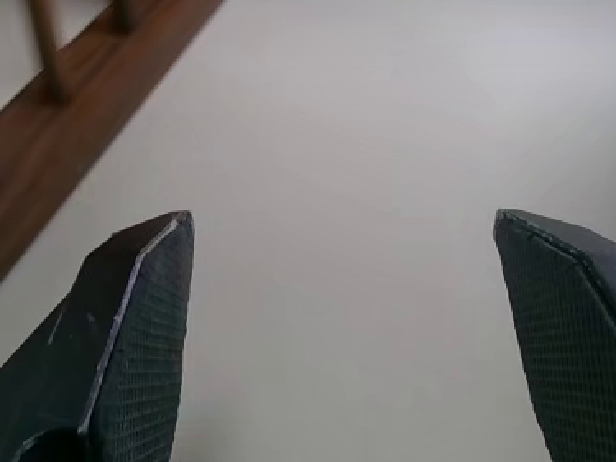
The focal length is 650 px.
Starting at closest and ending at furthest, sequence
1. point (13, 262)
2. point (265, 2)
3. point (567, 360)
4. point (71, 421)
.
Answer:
1. point (71, 421)
2. point (567, 360)
3. point (13, 262)
4. point (265, 2)

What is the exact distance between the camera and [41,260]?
0.17 meters

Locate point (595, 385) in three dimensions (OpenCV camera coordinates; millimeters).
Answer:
(32, 17, 74)

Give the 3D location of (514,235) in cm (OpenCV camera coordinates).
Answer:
(3.1, 0.1, 9.8)

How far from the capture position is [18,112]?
0.18 metres

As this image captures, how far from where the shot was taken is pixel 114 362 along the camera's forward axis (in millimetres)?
67

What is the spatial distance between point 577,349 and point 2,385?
0.06 meters

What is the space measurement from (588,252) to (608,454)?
2.3cm

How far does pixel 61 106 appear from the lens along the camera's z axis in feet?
0.60

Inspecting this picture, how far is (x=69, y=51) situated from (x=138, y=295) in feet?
0.48

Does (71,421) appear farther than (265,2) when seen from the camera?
No

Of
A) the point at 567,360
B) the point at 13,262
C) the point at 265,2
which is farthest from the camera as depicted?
the point at 265,2

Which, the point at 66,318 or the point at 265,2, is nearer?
the point at 66,318

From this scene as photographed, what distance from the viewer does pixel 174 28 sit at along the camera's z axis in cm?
21.9

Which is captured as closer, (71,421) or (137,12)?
(71,421)

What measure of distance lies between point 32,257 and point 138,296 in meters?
0.11

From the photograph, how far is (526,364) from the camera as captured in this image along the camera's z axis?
0.320 feet

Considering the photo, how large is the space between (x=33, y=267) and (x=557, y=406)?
0.14 metres

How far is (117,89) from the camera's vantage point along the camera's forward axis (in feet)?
0.64

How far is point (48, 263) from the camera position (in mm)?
171

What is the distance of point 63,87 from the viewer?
7.09 inches

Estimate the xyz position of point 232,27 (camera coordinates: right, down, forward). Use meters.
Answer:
(-0.029, -0.078, 0.241)
